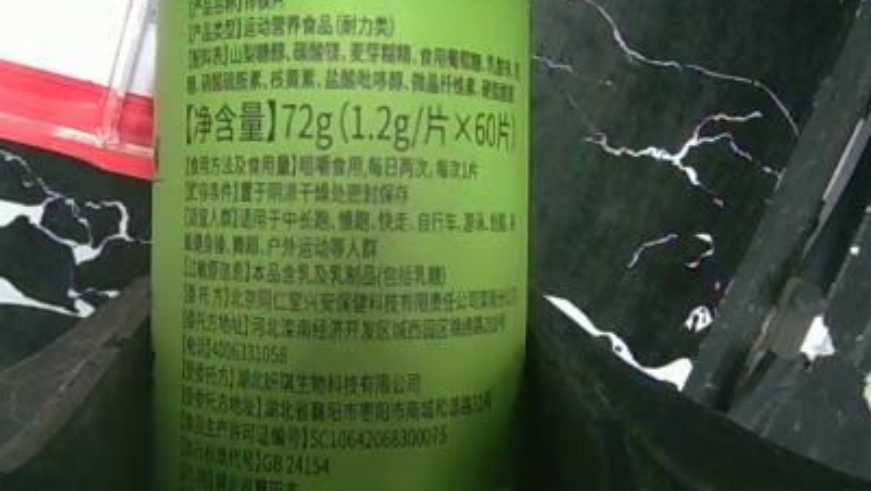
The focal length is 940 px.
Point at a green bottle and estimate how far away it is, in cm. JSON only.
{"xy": [339, 194], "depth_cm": 10.1}
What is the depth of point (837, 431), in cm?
24.6
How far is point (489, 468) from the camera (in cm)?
10.8
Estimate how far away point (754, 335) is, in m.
0.23
